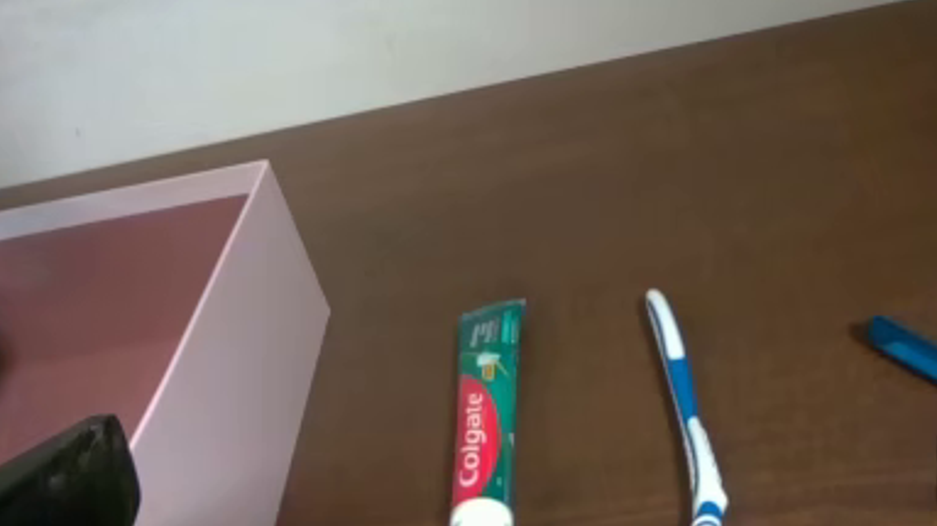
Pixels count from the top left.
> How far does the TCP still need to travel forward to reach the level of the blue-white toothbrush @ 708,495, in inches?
The approach-axis offset between the TCP and the blue-white toothbrush @ 708,495 is 4.7 inches.
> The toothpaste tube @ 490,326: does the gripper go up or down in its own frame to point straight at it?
For pointing at the toothpaste tube @ 490,326, the required vertical shift in the tool frame is down.
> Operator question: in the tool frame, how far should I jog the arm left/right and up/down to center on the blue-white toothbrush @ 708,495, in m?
In the gripper's own frame, pointing the fingers straight at the blue-white toothbrush @ 708,495 calls for a shift of 0.063 metres right and 0.135 metres down.
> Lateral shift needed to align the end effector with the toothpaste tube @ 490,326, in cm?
I need to move sideways to line up with the toothpaste tube @ 490,326, and the move is 1.2 centimetres left.
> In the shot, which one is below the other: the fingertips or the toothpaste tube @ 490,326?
The fingertips appear below the toothpaste tube @ 490,326 in the shot.
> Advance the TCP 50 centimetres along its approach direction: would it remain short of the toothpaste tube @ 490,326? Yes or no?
no
